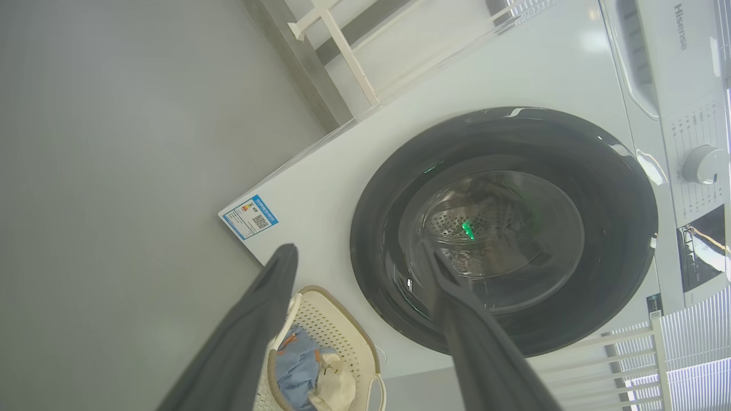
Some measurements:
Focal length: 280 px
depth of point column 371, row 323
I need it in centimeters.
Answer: roughly 61.8cm
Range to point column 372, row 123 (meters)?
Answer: roughly 0.411m
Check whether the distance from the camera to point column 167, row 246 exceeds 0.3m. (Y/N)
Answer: Y
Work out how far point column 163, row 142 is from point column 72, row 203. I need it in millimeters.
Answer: roughly 200mm
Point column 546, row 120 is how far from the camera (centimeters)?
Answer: roughly 34.8cm
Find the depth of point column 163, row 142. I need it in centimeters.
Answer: roughly 53.4cm
